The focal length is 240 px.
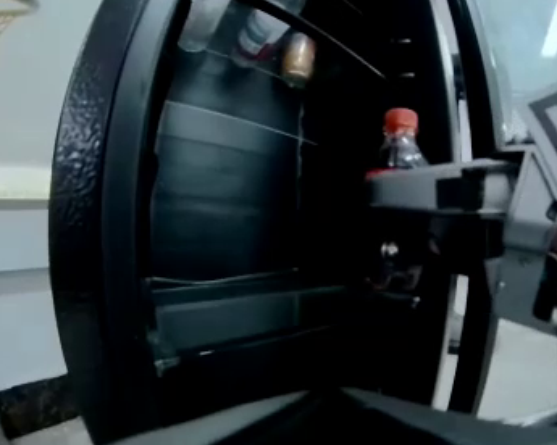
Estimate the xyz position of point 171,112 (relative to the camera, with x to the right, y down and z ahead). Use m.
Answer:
(-0.180, -0.189, 0.399)

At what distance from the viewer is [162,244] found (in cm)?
38.6

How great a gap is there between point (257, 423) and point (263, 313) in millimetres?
254

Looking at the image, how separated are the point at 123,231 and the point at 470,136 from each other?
36.3cm

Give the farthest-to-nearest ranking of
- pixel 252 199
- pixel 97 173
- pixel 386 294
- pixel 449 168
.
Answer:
pixel 252 199 → pixel 386 294 → pixel 449 168 → pixel 97 173

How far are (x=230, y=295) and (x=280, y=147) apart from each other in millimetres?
315

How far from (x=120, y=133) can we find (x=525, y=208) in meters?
0.188

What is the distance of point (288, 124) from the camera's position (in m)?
0.506

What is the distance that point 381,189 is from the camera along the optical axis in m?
0.167

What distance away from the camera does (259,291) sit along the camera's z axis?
35.9cm

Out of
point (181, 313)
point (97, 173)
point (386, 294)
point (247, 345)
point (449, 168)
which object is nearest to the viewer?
point (97, 173)

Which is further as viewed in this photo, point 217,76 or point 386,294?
point 217,76

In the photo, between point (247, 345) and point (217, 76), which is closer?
point (247, 345)

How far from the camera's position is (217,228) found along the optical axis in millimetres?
436

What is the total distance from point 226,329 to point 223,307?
0.096ft

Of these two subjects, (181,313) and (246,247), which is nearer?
(181,313)

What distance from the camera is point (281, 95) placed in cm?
50.2

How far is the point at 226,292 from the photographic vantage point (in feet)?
1.153

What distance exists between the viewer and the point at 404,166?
0.177 meters

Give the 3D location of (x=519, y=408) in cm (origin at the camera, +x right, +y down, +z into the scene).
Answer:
(39.8, 29.5, 21.0)

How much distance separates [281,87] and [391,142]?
15.29 inches

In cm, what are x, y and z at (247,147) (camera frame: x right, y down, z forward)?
(-5.9, -14.3, 46.7)

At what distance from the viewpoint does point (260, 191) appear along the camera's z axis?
47.8 centimetres
